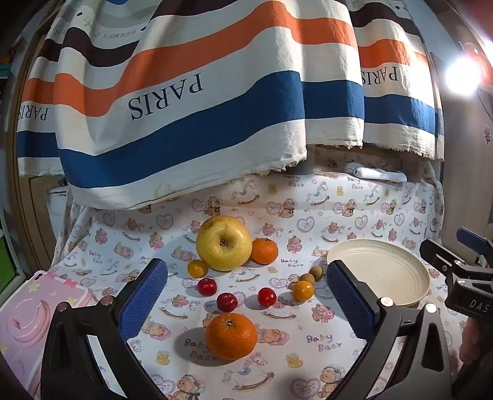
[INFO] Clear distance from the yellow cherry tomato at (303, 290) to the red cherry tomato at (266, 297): 0.9 inches
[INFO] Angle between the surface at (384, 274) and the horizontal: 2 degrees
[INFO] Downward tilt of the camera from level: 15 degrees
